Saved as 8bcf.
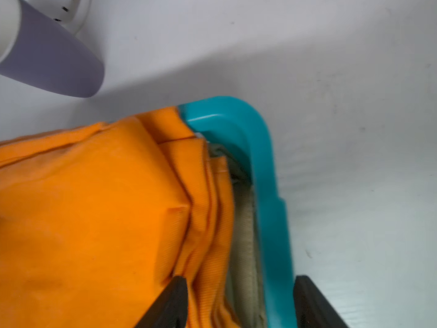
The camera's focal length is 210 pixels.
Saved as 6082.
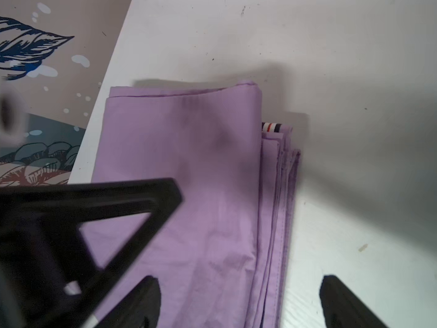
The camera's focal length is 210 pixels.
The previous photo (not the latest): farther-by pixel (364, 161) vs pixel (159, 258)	0.048 m
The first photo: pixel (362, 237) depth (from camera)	0.175 m
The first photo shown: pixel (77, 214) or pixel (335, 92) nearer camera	pixel (77, 214)
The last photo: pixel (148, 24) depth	0.322 m
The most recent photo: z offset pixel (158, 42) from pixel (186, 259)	0.110 m
